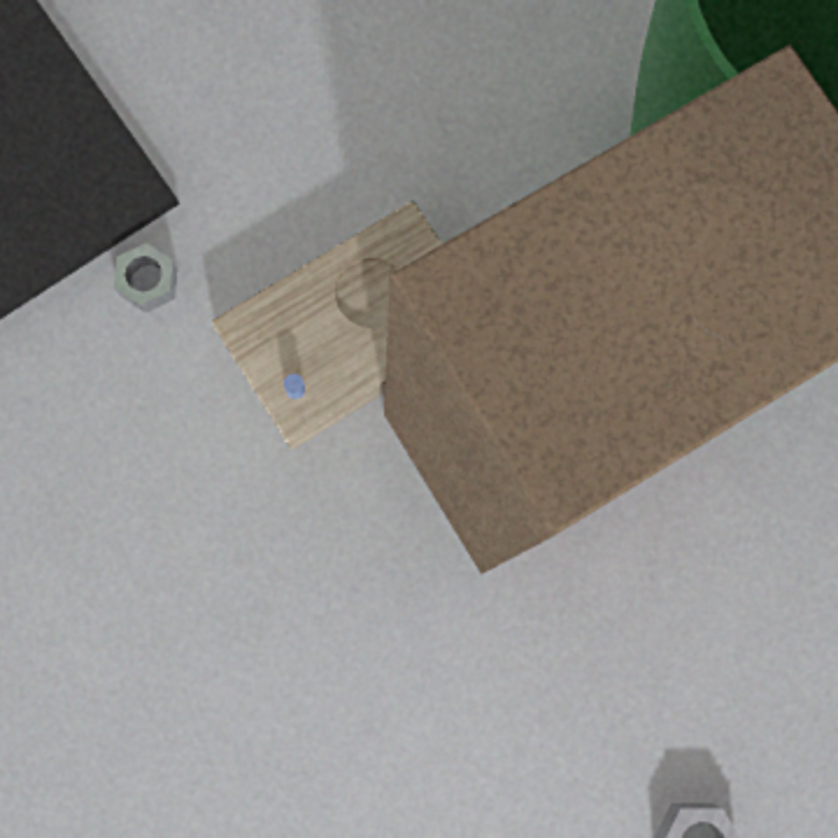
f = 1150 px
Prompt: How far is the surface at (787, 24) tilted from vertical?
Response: approx. 9°

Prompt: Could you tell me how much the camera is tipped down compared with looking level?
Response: approx. 79°

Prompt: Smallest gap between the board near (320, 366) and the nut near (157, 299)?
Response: approx. 1.6 cm

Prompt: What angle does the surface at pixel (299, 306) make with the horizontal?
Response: approx. 0°

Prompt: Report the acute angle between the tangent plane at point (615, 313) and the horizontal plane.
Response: approx. 0°

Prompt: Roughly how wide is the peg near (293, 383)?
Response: approx. 0.5 cm

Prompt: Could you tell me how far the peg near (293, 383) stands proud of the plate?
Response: approx. 0.8 cm

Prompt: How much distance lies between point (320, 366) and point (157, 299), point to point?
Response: approx. 5.2 cm

